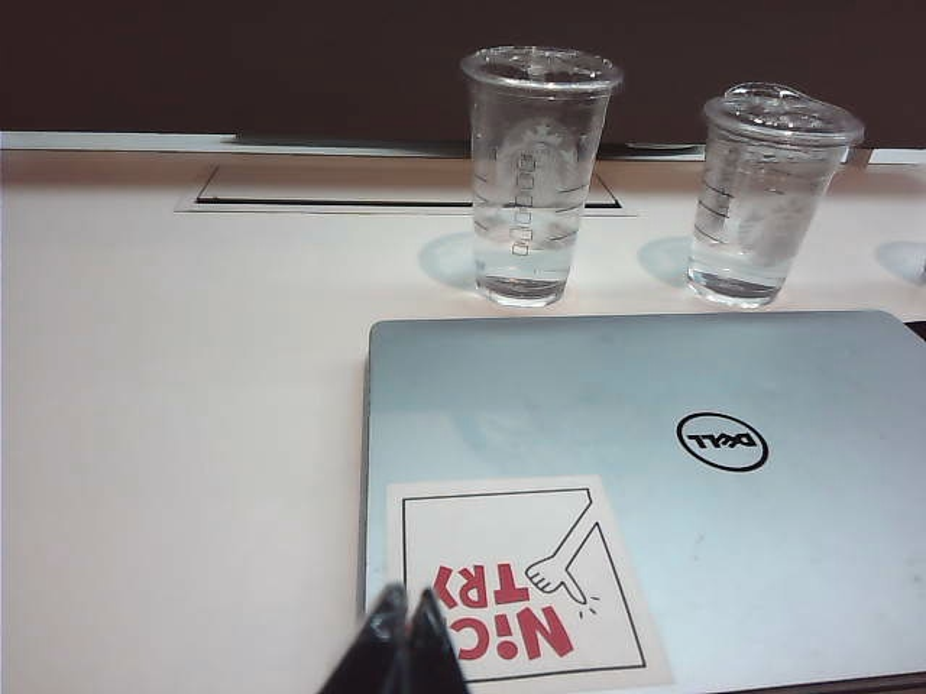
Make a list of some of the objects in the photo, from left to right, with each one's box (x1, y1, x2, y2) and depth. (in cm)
silver Dell laptop: [363, 312, 926, 693]; 28.9 cm
clear plastic cup: [462, 46, 622, 307]; 36.8 cm
clear plastic cup: [687, 82, 864, 308]; 39.6 cm

